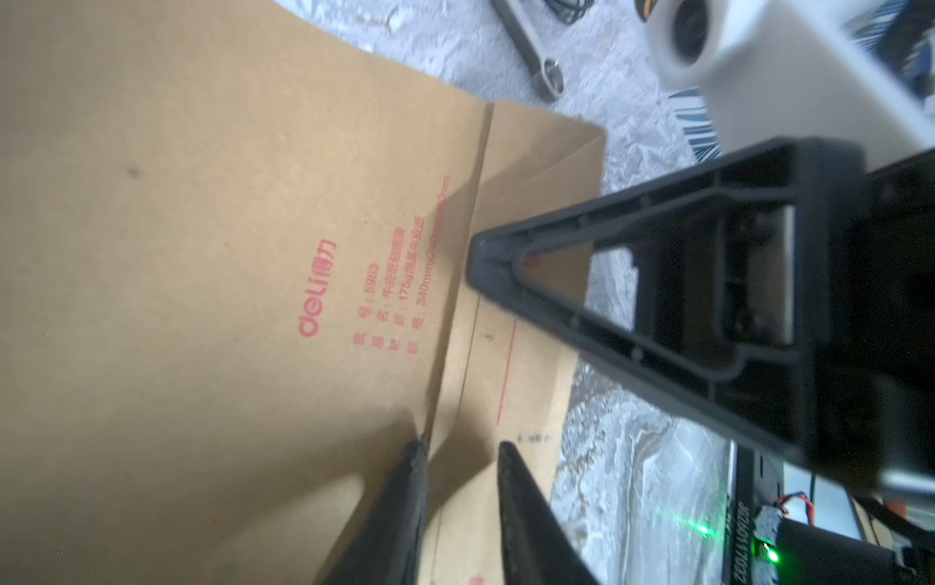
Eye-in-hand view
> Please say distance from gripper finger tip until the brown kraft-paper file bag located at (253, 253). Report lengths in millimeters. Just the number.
77
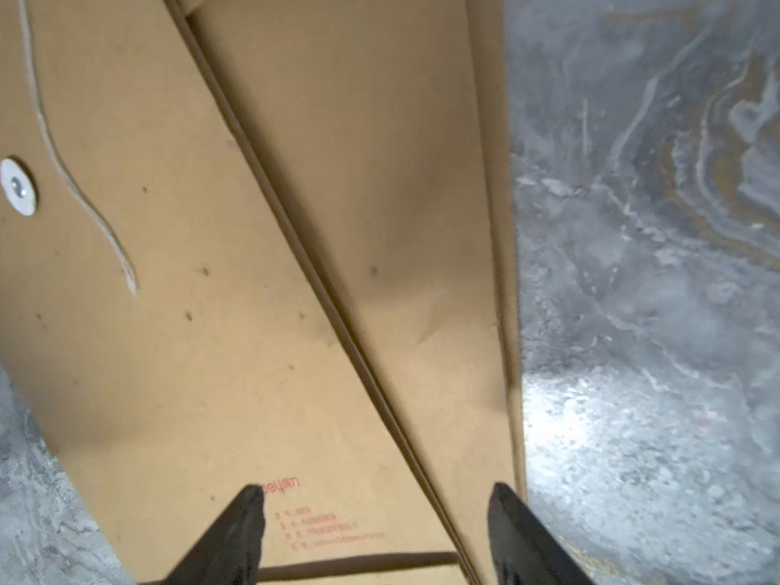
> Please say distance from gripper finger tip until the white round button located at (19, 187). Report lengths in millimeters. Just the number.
217
